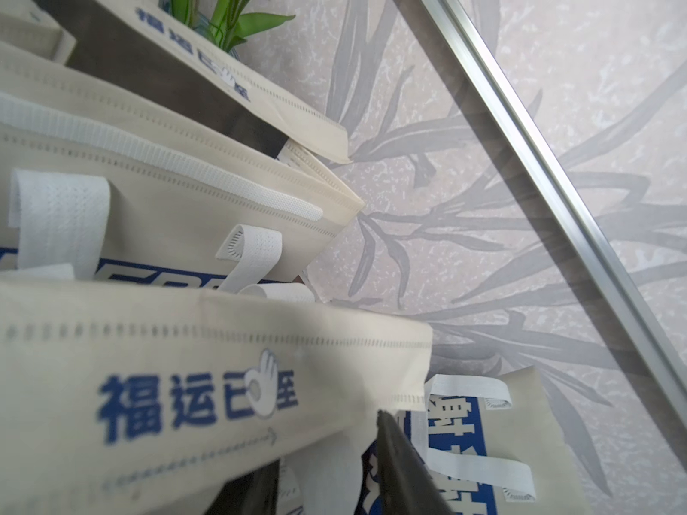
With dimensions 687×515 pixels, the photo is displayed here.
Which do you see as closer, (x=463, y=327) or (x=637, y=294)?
(x=637, y=294)

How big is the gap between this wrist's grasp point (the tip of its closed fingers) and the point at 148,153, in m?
0.112

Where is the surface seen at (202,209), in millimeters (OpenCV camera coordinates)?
(-69, -22, 137)

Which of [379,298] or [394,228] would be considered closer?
[394,228]

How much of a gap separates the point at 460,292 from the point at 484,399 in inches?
5.89

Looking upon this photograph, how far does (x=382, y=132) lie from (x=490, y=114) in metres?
0.149

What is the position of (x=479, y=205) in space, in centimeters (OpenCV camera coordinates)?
(19.5, -6.9, 43.1)

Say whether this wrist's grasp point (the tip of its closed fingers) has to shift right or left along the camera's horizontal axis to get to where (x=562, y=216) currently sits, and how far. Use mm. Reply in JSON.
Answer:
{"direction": "right", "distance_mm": 265}

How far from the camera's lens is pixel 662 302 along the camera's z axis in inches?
15.15

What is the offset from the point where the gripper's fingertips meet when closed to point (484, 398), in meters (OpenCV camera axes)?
(0.190, 0.123, 0.298)

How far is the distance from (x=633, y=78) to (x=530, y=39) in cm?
11.4

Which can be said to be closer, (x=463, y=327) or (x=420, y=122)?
(x=420, y=122)

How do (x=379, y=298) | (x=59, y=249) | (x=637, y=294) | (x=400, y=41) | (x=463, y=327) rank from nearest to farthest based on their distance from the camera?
(x=59, y=249) → (x=637, y=294) → (x=400, y=41) → (x=463, y=327) → (x=379, y=298)

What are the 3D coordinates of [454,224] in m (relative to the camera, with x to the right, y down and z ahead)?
(0.167, -0.047, 0.452)

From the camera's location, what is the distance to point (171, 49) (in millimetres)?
109

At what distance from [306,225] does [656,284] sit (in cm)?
46.1

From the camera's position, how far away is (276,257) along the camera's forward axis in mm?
167

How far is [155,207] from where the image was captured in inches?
4.92

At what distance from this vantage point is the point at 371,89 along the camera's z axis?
439 millimetres

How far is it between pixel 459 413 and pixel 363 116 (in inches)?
16.54

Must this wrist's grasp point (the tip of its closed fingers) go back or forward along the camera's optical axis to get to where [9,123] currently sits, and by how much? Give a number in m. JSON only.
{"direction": "back", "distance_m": 0.017}

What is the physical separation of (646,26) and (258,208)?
1.467 ft

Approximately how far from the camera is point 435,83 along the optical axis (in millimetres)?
407

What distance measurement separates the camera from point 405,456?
2.89 inches

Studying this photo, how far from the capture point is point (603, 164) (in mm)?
368

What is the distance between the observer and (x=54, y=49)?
0.293 feet

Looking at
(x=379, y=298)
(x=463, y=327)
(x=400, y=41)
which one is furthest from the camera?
(x=379, y=298)
